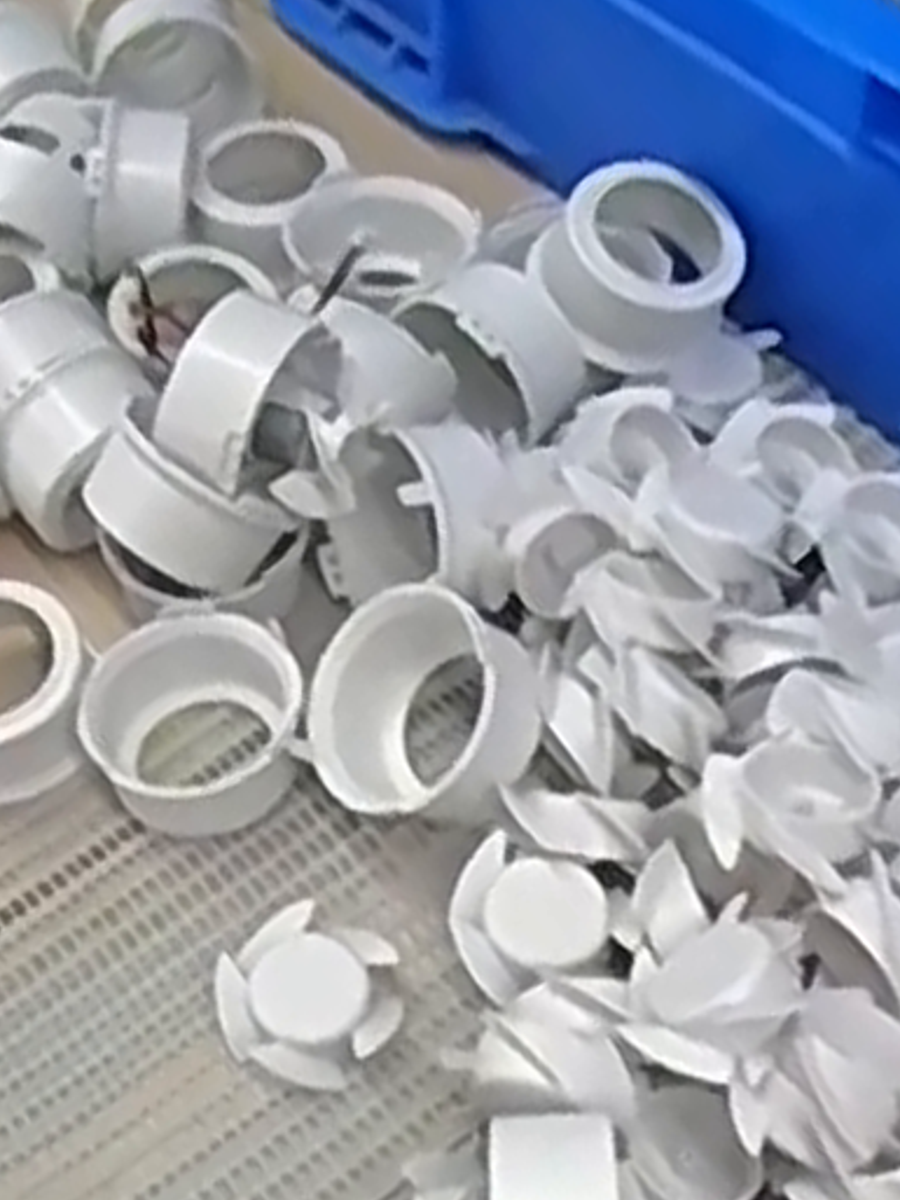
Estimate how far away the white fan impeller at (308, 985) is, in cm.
40.7
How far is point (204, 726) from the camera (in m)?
0.423
